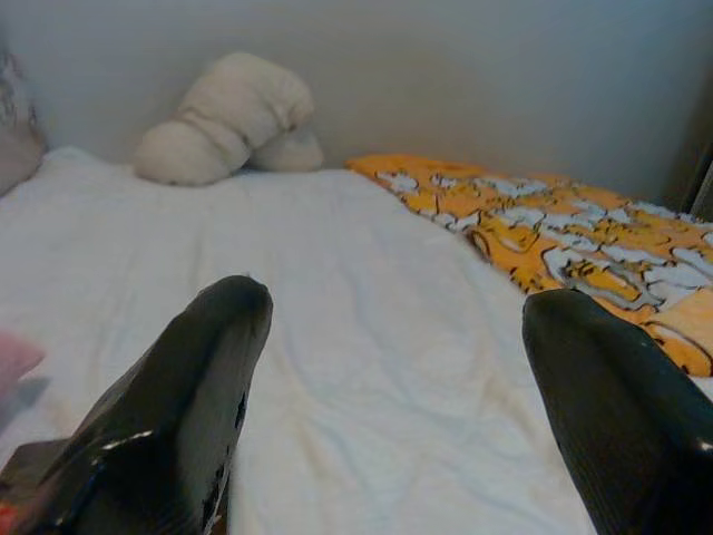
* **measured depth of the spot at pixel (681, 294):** 67 cm
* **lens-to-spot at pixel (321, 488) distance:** 32 cm
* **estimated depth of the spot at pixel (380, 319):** 54 cm
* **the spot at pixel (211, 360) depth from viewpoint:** 7 cm
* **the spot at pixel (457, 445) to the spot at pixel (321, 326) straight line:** 20 cm
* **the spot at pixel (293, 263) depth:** 65 cm
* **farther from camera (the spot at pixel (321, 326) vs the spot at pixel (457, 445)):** the spot at pixel (321, 326)
